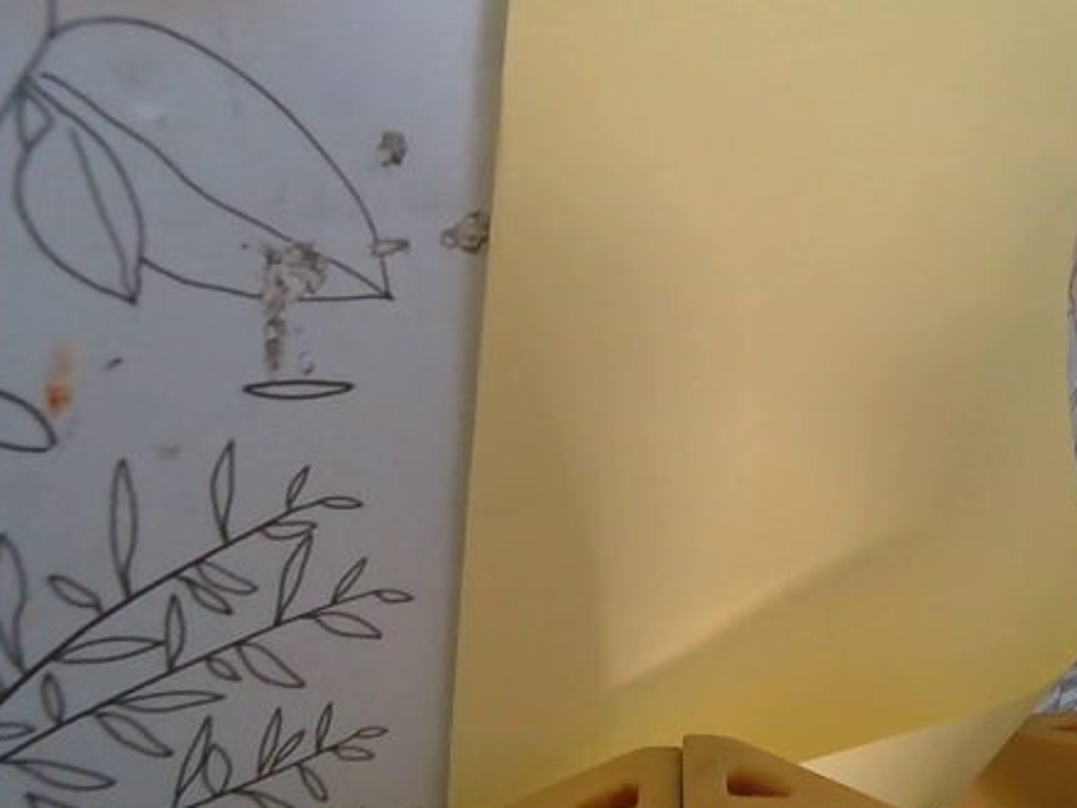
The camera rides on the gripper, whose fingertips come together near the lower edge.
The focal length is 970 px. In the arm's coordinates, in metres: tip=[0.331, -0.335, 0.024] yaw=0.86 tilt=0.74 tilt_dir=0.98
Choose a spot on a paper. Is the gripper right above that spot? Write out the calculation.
Paper: pixel (774, 515)
Going straight down, the gripper lands at: (605, 732)
Gap right in the picture ≈ 0.025 m
Gap up in the picture ≈ 0.017 m
Picture right, in the arm's axes = (cos(yaw), sin(yaw)) = (cos(0.86), sin(0.86)) = (0.652, 0.758)
Picture up, in the arm's axes = (-sin(yaw), cos(yaw)) = (-0.758, 0.652)
Move = gap right · picture right + gap up · picture up = 0.025 · (0.652, 0.758) + 0.017 · (-0.758, 0.652) = (0.003, 0.030) m
Goal = tip + move = (0.331, -0.335) + (0.003, 0.030) = (0.334, -0.305) m
Distance to move = √(0.003² + 0.030²) = 0.030 m
Lined up (within 0.02 m)? 0.030 ≥ 0.02, so no
